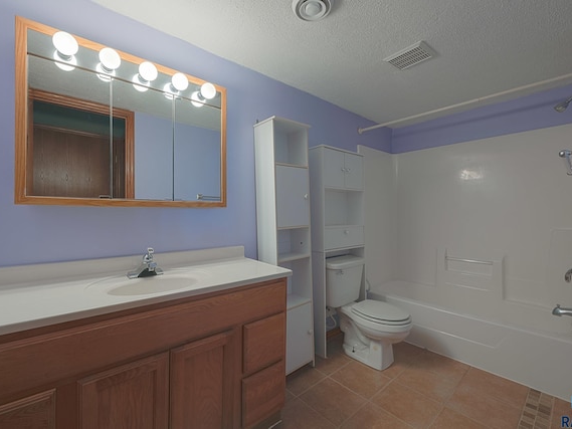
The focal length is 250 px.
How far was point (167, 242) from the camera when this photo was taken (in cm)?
146

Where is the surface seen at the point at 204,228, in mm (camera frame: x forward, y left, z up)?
(1617, 531, -89)

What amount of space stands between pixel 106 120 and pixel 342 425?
2.09 m

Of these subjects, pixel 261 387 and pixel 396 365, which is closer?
pixel 261 387

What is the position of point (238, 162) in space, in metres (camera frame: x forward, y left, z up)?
(1.78, 0.34, 0.37)

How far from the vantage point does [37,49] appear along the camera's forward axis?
1087 millimetres

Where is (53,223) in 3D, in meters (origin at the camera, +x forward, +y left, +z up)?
(1.13, 1.08, -0.04)

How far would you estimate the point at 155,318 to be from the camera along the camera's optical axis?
942mm

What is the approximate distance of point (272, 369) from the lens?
1.33 meters

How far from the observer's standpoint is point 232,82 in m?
1.76

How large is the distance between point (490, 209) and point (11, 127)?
139 inches

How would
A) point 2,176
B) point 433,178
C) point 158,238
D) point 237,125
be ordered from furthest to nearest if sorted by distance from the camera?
point 433,178, point 237,125, point 158,238, point 2,176

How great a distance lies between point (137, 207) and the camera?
134 cm

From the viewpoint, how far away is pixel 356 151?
109 inches

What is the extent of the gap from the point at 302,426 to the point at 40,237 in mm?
1650

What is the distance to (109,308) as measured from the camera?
0.84m

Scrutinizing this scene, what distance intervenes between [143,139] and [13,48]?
1.93ft

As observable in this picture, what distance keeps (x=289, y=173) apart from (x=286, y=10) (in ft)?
3.01

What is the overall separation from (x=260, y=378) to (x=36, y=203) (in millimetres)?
1314

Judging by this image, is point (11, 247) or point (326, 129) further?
point (326, 129)

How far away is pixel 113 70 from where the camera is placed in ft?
4.20

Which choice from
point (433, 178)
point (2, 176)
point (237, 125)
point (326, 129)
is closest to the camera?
point (2, 176)

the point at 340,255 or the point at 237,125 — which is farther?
the point at 340,255
